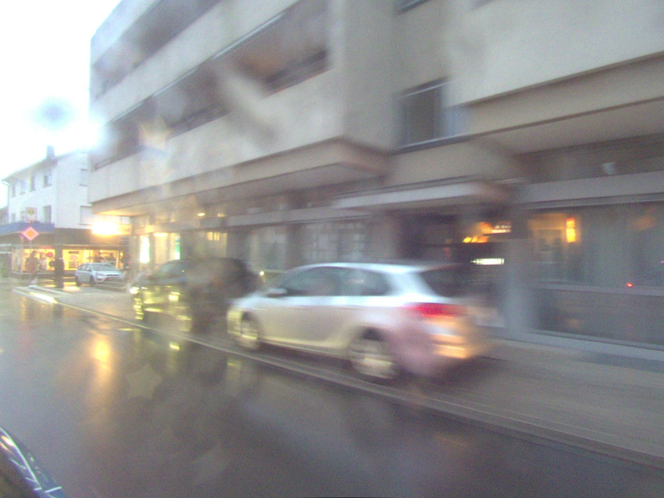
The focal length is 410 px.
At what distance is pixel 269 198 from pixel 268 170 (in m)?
3.36

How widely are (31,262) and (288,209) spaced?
34.8 m

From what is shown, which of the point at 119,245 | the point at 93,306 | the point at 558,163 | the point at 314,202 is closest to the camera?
the point at 558,163

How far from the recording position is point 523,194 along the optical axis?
6.84m

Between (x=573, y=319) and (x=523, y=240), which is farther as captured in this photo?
(x=523, y=240)

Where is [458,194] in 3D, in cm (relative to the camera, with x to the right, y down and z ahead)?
(188, -79, 607)

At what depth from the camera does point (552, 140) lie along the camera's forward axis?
6.29 meters

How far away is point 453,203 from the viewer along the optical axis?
7.73 meters

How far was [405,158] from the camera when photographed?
874cm

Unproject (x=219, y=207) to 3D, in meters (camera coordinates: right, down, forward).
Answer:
(-4.10, -1.48, 15.32)

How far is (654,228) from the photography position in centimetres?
576

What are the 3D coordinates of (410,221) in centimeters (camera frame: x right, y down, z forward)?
(176, -59, 924)

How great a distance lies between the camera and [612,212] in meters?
6.02

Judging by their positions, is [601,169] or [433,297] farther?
[601,169]

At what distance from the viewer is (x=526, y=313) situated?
6.89 metres

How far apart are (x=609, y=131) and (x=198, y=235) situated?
12635 mm

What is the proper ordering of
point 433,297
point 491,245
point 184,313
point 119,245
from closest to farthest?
point 433,297 → point 491,245 → point 184,313 → point 119,245

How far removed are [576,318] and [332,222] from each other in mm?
5724

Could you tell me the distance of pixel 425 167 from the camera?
839cm

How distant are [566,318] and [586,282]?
0.63 metres

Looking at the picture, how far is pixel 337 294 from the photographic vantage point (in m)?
5.57

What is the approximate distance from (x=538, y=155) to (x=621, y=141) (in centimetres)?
120

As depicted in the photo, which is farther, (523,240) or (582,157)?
(523,240)
